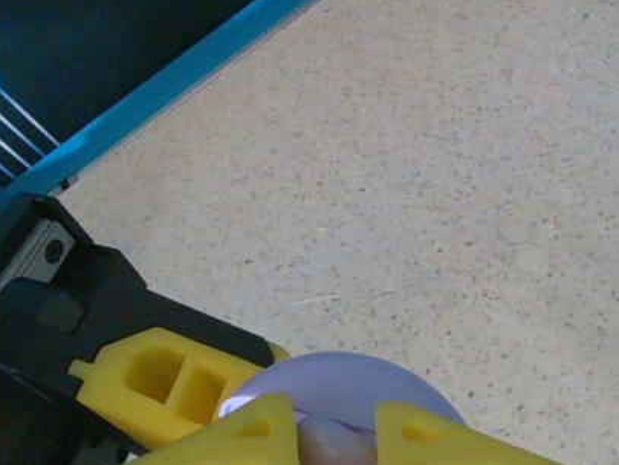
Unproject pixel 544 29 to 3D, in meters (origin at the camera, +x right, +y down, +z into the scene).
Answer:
(0.185, -0.159, 0.456)

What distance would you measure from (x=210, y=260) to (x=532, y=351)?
0.238 meters

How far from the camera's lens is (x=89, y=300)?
12.7cm

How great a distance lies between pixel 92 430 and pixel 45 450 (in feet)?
0.044

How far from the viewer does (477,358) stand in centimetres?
34.4

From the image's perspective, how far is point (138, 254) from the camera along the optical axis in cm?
48.5

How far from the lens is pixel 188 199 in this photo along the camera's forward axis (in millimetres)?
498

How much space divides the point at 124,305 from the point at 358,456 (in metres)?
0.061

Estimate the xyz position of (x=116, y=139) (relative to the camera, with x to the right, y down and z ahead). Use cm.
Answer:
(-19.1, -9.2, 59.6)

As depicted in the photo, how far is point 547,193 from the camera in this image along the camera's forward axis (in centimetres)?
38.2

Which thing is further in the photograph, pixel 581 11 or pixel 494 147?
pixel 581 11

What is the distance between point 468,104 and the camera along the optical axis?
0.445 meters

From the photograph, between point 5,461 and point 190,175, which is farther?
point 190,175

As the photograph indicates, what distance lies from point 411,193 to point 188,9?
1.112 ft

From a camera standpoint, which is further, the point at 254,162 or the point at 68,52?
the point at 68,52

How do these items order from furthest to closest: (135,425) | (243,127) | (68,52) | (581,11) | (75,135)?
(75,135) > (68,52) > (243,127) > (581,11) > (135,425)

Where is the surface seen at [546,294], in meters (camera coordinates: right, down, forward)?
(0.140, 0.036, 0.349)

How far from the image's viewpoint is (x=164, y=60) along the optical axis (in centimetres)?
62.9

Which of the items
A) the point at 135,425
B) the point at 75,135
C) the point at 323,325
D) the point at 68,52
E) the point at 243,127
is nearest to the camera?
the point at 135,425

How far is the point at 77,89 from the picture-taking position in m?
0.600

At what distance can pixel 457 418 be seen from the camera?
100mm

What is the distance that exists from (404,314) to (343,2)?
0.334m

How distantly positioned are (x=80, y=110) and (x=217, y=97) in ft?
0.531
